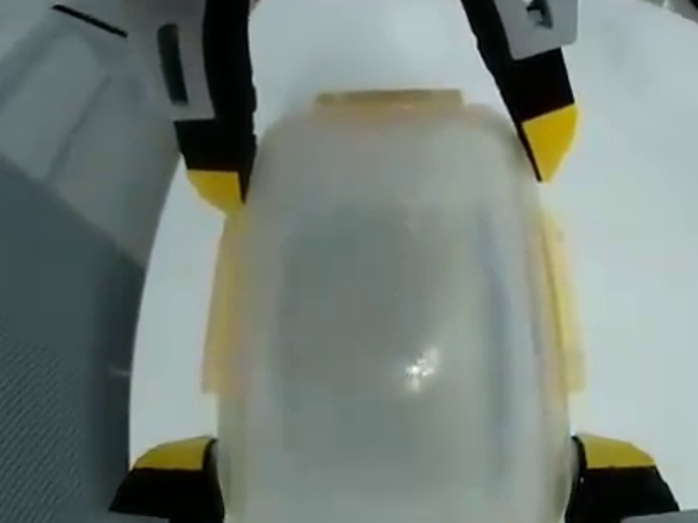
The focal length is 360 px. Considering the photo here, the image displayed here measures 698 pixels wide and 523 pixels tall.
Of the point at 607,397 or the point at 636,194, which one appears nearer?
the point at 607,397

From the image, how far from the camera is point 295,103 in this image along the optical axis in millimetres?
241

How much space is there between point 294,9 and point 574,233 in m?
0.346

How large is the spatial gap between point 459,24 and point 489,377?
0.998ft

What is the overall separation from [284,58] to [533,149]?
248mm

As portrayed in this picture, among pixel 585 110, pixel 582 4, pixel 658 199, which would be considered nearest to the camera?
pixel 658 199

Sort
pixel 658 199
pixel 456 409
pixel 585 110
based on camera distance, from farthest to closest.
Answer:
1. pixel 585 110
2. pixel 658 199
3. pixel 456 409

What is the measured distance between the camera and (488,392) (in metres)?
0.126

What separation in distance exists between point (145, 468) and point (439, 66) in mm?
294

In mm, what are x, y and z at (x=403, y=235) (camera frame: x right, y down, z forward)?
(24, -11, 154)

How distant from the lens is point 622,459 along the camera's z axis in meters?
0.064

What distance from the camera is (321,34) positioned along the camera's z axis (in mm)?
278

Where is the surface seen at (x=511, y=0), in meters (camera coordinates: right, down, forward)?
(0.034, -0.060, 0.059)

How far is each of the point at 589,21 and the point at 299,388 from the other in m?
0.455

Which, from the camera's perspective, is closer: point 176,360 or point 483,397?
point 483,397

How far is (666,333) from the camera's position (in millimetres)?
142

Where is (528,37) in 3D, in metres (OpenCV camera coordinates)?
(0.042, -0.056, 0.067)

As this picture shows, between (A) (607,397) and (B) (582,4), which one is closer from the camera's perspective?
(A) (607,397)

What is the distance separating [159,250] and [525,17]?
222 millimetres

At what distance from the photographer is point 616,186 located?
0.600ft

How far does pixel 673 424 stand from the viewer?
0.396 ft

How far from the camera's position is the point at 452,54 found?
0.810ft

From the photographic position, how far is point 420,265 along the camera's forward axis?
0.485 feet
